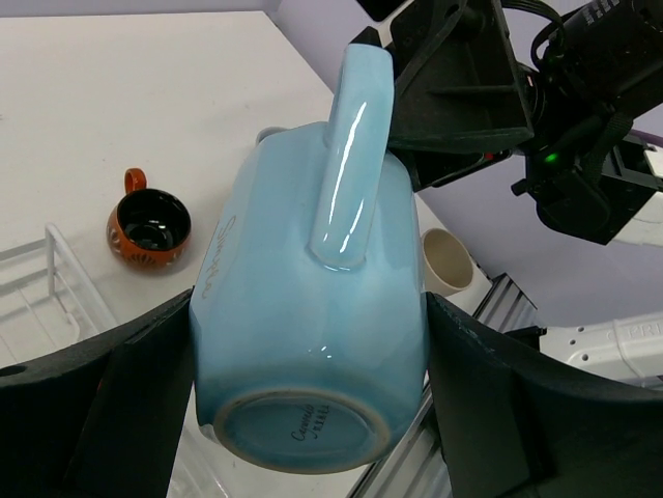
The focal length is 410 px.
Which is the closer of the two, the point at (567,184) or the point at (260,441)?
the point at (260,441)
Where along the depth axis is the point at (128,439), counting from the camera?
9.3 centimetres
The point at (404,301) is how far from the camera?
11.0 centimetres
